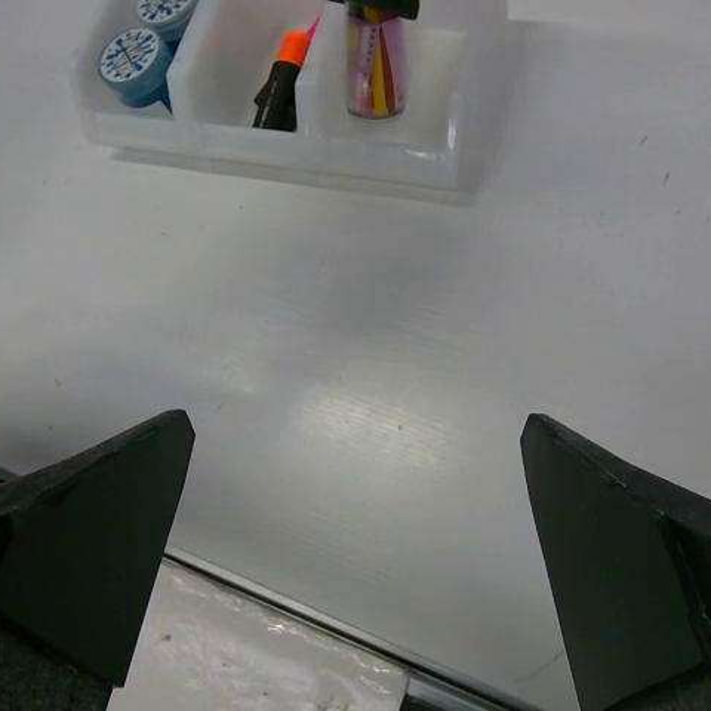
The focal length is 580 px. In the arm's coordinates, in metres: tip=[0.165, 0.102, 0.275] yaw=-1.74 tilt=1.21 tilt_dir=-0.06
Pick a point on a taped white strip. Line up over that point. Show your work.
Taped white strip: pixel (274, 652)
Where the gripper would land: (475, 499)
Offset right in the image ≈ -0.137 m
Offset up in the image ≈ -0.100 m
Image right, in the arm's axes = (cos(yaw), sin(yaw)) = (cos(-1.74), sin(-1.74)) = (-0.168, -0.986)
Image up, in the arm's axes = (-sin(yaw), cos(yaw)) = (0.986, -0.168)
Move = offset right * image right + offset up * image up = -0.137 * (-0.168, -0.986) + (-0.100) * (0.986, -0.168) = (-0.076, 0.152) m
Goal = tip + move = (0.165, 0.102) + (-0.076, 0.152) = (0.089, 0.254) m
Distance to move = sqrt((-0.076)^2 + 0.152^2) = 0.170 m
Already lined up (within 0.02 m)? 0.170 >= 0.02, so no
